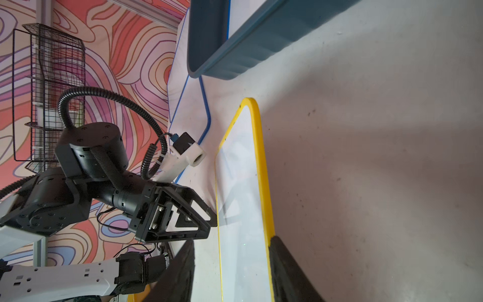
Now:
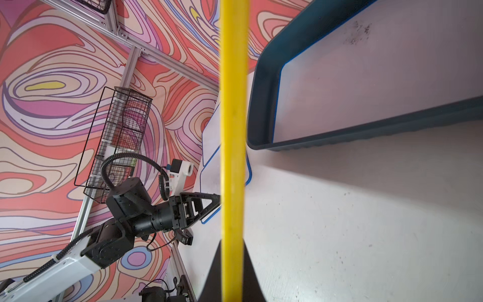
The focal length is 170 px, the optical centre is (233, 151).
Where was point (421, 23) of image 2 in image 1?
out of view
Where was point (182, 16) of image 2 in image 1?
out of view
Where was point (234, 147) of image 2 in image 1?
moved
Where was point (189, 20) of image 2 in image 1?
out of view
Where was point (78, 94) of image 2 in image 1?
out of view
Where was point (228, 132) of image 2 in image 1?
moved
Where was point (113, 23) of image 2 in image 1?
out of view
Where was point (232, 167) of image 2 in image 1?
moved
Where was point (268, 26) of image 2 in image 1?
out of view
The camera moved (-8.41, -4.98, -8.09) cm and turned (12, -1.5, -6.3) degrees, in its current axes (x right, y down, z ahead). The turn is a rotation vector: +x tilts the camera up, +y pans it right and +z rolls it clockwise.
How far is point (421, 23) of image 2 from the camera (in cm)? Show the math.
Same point in image 1: out of view, so can't triangulate
Depth by eye ≈ 22.5 cm
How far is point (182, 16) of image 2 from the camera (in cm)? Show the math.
Same point in image 1: out of view, so can't triangulate
Depth by eye ≈ 50.7 cm
